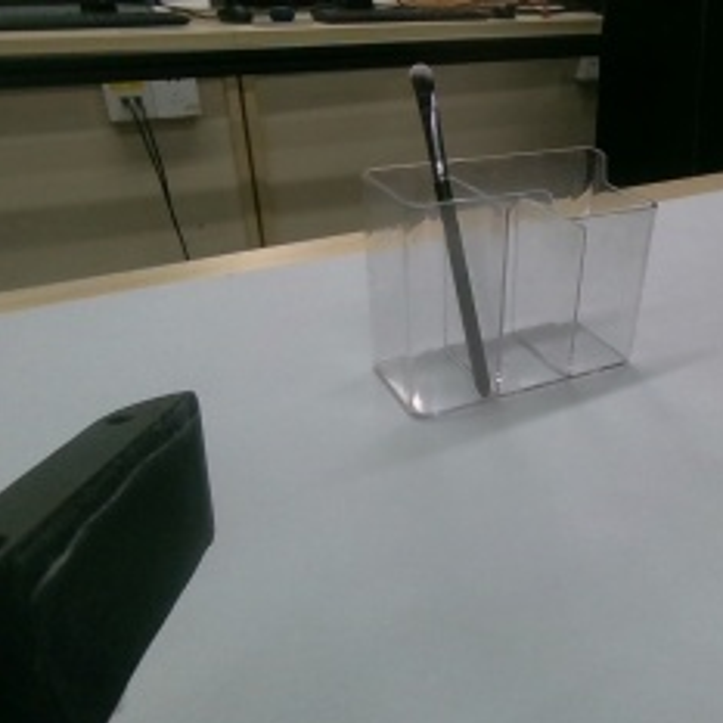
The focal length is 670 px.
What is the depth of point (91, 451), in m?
0.072
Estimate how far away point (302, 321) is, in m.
0.394
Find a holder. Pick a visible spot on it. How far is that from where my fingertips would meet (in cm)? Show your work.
Where the fingertips would meet: pixel (518, 411), depth ~ 11.2 cm
Holder: pixel (553, 224), depth ~ 28.8 cm
Ahead = object depth - fingertip depth = 28.8 - 11.2 = 17.6 cm
Right of the fingertips ~ 3.2 cm
Down from the fingertips ~ -6.9 cm
Total distance = sqrt(ahead**2 + right**2 + down**2) = sqrt(17.6**2 + 3.2**2 + (-6.9)**2) = 19.2 cm
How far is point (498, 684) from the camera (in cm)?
19.5
